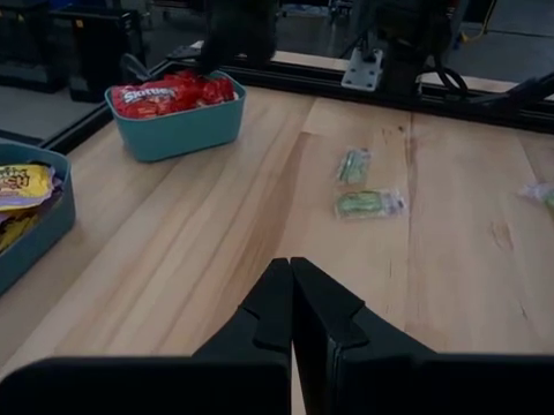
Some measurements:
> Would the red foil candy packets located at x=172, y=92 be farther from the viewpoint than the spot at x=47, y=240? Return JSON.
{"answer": true}
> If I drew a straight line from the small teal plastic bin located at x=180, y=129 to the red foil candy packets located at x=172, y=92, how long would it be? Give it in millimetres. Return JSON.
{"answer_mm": 47}
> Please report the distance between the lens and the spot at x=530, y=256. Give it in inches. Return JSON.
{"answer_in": 13.7}
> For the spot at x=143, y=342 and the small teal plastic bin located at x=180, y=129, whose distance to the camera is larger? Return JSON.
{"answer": "small teal plastic bin located at x=180, y=129"}
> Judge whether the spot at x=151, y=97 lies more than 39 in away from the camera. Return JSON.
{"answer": false}
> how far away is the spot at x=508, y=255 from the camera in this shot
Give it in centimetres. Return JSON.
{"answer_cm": 34.8}
